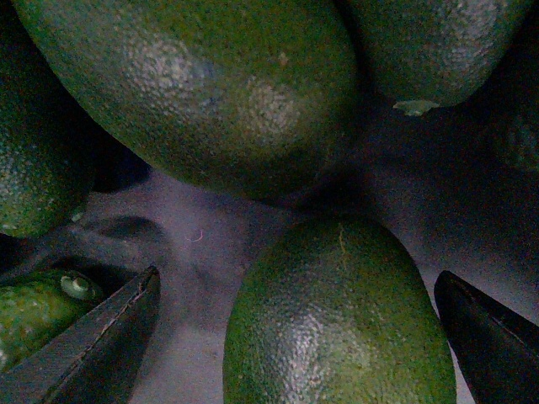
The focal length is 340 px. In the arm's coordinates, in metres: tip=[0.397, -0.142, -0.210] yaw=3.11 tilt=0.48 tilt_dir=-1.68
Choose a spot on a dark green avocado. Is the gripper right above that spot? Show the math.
Dark green avocado: pixel (337, 320)
Spot straight below the gripper: (295, 281)
Gap right in the image ≈ 0.004 m
Gap up in the image ≈ 0.001 m
Image right, in the arm's axes = (cos(yaw), sin(yaw)) = (cos(3.11), sin(3.11)) = (-1.000, 0.032)
Image up, in the arm's axes = (-sin(yaw), cos(yaw)) = (-0.032, -1.000)
Move = gap right × image right + gap up × image up = 0.004 × (-1.000, 0.032) + 0.001 × (-0.032, -1.000) = (-0.004, -0.001) m
New position = tip + move = (0.397, -0.142) + (-0.004, -0.001) = (0.393, -0.143) m
Distance to move = √((-0.004)² + (-0.001)²) = 0.004 m
Lined up (within 0.02 m)? 0.004 < 0.02, so yes
